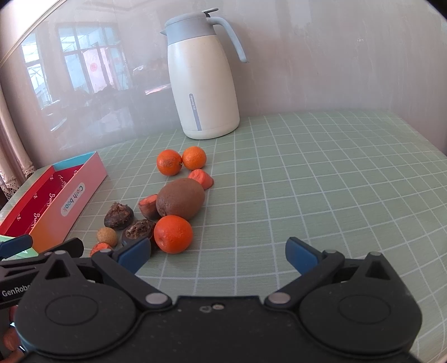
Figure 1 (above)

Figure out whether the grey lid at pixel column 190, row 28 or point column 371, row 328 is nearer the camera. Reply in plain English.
Weighing point column 371, row 328 against the grey lid at pixel column 190, row 28 for camera distance, the nearer is point column 371, row 328.
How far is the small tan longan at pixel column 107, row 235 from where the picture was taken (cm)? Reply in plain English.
The distance between the camera and the small tan longan at pixel column 107, row 235 comes out to 21.6 centimeters.
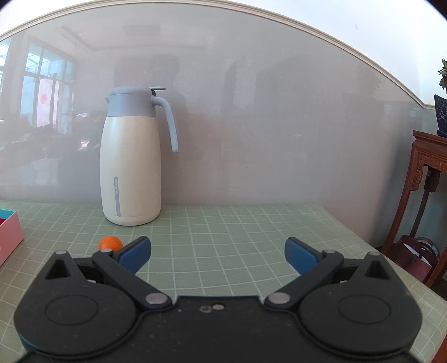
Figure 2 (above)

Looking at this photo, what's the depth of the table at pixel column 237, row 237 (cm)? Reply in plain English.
Measured from the camera, the table at pixel column 237, row 237 is 38.4 centimeters away.
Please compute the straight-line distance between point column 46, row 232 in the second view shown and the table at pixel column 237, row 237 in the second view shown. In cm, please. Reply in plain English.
A straight line from point column 46, row 232 in the second view shown to the table at pixel column 237, row 237 in the second view shown would be 38.4 centimeters long.
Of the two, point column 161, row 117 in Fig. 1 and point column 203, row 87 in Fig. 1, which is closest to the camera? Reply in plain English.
Between point column 203, row 87 in Fig. 1 and point column 161, row 117 in Fig. 1, the nearer to the camera turns out to be point column 203, row 87 in Fig. 1.
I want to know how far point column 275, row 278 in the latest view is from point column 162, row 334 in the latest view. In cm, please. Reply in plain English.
The Euclidean distance from point column 275, row 278 in the latest view to point column 162, row 334 in the latest view measures 27.3 centimeters.
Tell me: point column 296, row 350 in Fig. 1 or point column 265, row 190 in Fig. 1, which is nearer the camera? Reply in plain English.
From the camera's viewpoint, the closer of point column 296, row 350 in Fig. 1 and point column 265, row 190 in Fig. 1 is point column 296, row 350 in Fig. 1.
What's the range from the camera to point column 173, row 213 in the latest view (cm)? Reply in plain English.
The scene depth at point column 173, row 213 in the latest view is 44.8 centimeters.
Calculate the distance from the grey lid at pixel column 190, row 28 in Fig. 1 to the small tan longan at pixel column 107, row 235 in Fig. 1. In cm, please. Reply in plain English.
The estimated distance from the small tan longan at pixel column 107, row 235 in Fig. 1 to the grey lid at pixel column 190, row 28 in Fig. 1 is 36.4 centimeters.
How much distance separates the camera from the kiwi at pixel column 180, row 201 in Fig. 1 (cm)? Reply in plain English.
Relative to the camera, the kiwi at pixel column 180, row 201 in Fig. 1 sits at a depth of 21.9 centimeters.
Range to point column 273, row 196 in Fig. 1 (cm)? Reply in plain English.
The camera sees point column 273, row 196 in Fig. 1 at a depth of 24.8 centimeters.
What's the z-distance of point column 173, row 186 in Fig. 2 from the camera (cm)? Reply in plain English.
The camera is separated from point column 173, row 186 in Fig. 2 by 49.3 centimeters.
